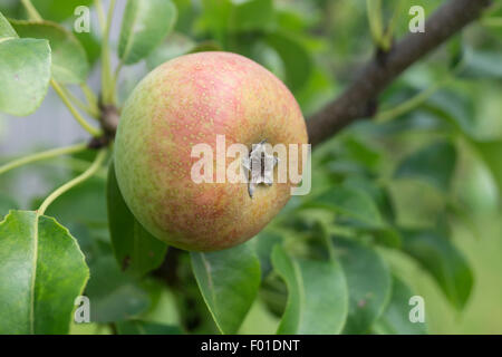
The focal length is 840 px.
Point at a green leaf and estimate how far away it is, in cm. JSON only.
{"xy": [131, 234], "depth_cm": 27.9}
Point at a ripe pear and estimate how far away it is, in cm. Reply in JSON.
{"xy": [191, 123], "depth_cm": 24.0}
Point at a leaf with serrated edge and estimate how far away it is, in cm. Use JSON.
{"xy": [363, 283], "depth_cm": 30.9}
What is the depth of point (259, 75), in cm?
25.3
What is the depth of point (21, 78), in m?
0.233
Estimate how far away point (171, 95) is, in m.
0.245
